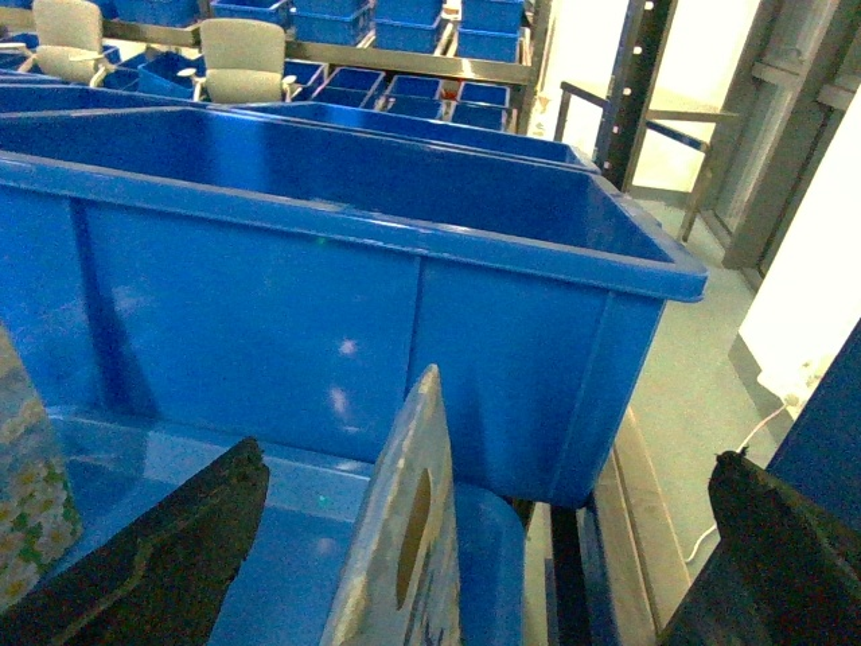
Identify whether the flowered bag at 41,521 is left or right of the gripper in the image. Left.
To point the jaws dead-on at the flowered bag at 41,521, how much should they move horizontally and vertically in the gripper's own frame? 21 cm left, then 15 cm down.
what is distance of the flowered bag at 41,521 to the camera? 27 cm.
